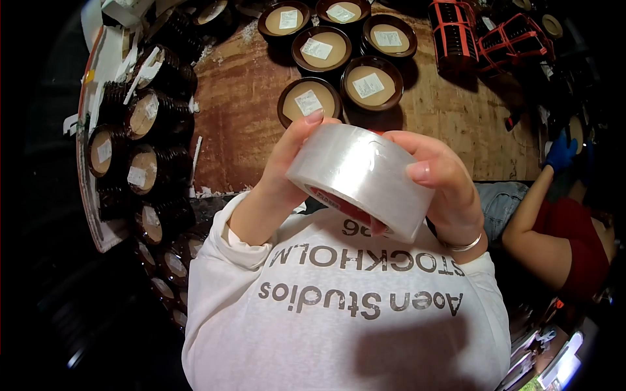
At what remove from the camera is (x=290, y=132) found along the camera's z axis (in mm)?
152

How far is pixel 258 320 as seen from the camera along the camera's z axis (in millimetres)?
152

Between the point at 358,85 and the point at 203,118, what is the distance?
0.513 meters

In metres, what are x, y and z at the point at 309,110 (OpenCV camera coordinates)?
(-0.032, -0.211, 0.451)

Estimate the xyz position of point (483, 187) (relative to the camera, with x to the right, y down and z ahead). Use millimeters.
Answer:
(521, -33, 493)

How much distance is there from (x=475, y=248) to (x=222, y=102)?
2.469 ft

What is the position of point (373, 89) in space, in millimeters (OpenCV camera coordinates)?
(124, -267, 434)

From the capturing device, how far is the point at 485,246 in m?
0.232

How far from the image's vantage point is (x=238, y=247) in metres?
0.231

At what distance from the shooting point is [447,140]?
53.2 centimetres

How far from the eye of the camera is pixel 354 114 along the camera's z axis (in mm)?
538

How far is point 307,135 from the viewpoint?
14.9 centimetres

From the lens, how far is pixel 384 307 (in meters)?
0.156

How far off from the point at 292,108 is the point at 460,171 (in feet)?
1.428

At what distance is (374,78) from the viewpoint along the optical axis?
1.392 feet
